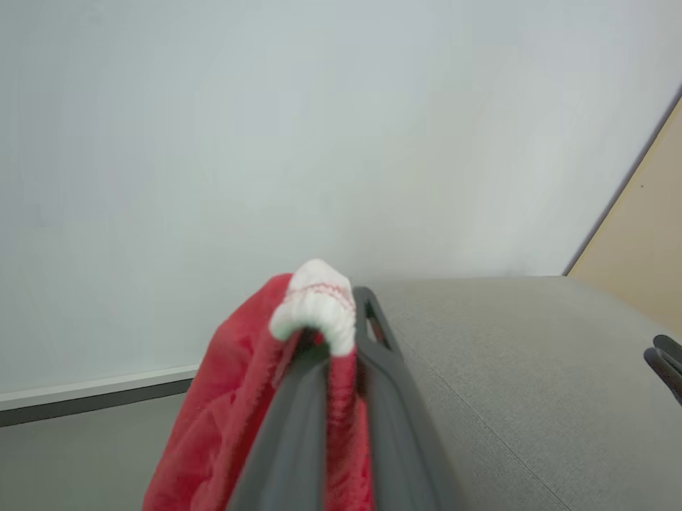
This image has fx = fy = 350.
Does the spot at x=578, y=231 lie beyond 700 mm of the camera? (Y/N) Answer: Y.
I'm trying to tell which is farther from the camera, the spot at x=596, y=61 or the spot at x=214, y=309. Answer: The spot at x=596, y=61.
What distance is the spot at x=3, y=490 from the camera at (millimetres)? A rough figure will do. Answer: Around 452 mm.
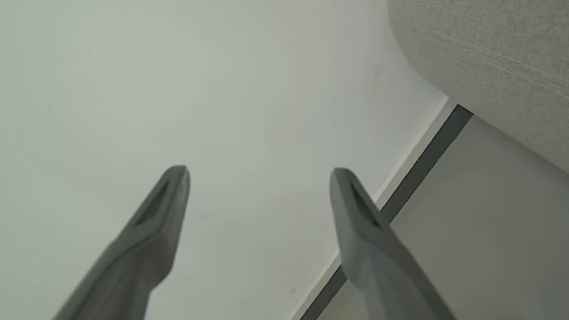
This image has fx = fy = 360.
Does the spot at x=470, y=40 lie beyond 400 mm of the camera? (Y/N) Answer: N.
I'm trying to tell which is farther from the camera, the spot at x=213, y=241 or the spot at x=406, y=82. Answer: The spot at x=213, y=241.
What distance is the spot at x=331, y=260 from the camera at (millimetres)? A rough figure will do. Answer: Around 791 mm.
